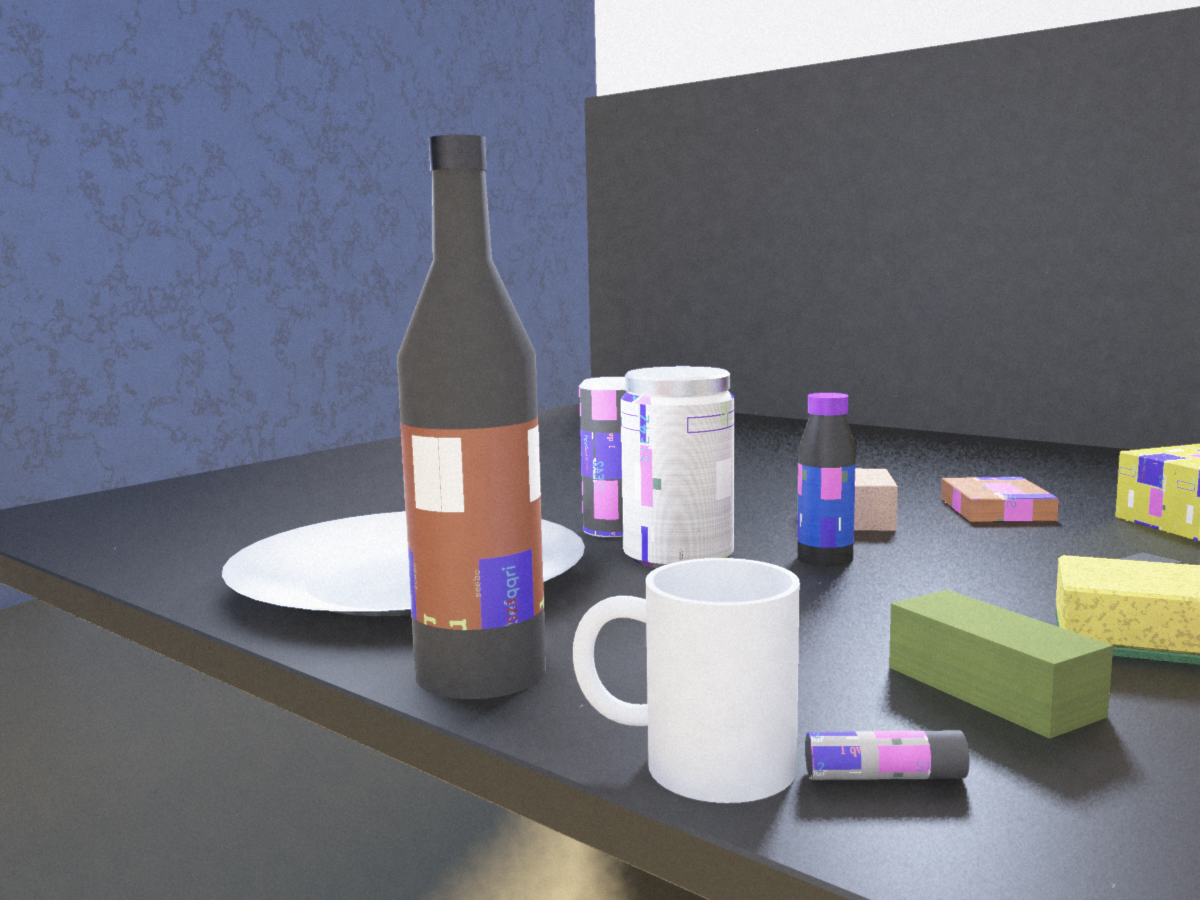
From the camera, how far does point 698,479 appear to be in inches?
30.85

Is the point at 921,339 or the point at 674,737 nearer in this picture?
the point at 674,737

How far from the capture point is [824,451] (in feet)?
2.576

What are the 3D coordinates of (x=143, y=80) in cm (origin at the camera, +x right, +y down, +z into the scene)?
(-128.6, -104.1, 294.2)

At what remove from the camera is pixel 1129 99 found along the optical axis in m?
1.178

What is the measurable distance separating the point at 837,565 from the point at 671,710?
371 mm

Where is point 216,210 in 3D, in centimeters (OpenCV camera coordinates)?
(-117.6, -73.5, 320.4)

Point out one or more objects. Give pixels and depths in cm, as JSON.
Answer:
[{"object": "jar", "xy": [677, 465], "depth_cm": 78.0}, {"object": "battery", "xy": [886, 755], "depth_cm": 46.7}]

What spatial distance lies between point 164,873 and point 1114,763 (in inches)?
55.12

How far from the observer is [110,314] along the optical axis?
2895 mm

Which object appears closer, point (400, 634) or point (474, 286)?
point (474, 286)

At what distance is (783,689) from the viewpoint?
460 millimetres

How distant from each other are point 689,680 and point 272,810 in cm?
140.7

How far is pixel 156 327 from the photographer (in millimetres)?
3034

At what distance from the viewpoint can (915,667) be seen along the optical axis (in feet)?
1.923

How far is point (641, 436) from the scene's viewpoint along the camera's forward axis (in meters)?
0.787

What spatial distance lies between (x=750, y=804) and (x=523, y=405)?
0.765 feet

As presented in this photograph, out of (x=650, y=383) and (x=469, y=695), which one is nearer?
(x=469, y=695)
